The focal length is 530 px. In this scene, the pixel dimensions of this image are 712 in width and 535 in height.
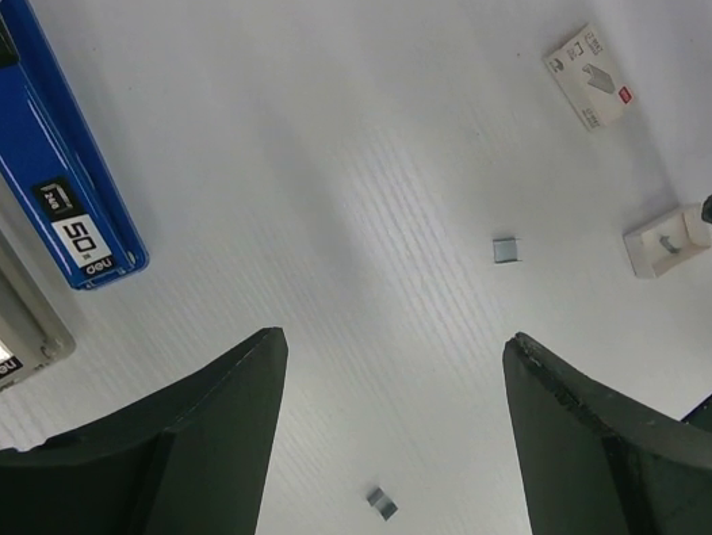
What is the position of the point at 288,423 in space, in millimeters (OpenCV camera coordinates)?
(-34, 79, 270)

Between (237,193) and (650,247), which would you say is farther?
(650,247)

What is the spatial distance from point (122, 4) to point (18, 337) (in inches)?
5.96

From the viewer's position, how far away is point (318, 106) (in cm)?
26.9

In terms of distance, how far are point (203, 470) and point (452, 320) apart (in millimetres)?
217

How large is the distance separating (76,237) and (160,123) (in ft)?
0.231

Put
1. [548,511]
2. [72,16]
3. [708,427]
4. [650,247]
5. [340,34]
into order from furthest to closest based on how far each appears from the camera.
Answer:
[708,427], [650,247], [340,34], [72,16], [548,511]

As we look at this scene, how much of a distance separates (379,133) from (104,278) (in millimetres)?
148

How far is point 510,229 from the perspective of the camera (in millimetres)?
300

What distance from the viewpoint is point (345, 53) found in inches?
10.69

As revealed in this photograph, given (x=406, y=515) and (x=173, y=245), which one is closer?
(x=173, y=245)

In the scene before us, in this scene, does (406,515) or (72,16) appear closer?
(72,16)

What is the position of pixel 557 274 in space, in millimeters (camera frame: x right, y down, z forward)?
(120, 4, 309)

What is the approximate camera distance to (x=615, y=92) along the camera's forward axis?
29.7cm

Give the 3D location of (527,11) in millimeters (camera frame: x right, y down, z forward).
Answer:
(98, -146, 298)

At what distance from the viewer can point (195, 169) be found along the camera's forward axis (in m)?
0.255

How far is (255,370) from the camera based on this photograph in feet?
0.399

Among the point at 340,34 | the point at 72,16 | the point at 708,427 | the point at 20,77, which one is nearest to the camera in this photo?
the point at 20,77

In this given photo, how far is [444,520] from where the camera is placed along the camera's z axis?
0.295 meters

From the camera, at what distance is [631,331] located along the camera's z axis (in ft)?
1.068

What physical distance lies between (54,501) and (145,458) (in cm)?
1.8

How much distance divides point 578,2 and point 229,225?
24.2 cm

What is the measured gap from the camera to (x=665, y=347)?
333 mm
